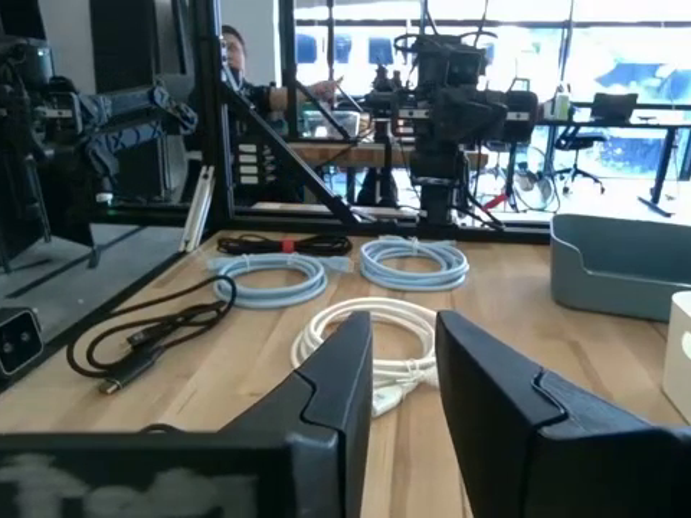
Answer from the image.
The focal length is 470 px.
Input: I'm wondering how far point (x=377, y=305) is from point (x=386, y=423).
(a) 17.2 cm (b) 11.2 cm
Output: (a) 17.2 cm
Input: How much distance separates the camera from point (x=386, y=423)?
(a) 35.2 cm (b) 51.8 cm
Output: (a) 35.2 cm
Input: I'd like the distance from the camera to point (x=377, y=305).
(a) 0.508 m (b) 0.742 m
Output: (a) 0.508 m
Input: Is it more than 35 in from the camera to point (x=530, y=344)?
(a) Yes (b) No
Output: (b) No
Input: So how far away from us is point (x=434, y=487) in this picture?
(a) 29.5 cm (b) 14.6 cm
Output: (a) 29.5 cm
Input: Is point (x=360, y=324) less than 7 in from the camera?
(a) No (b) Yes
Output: (b) Yes
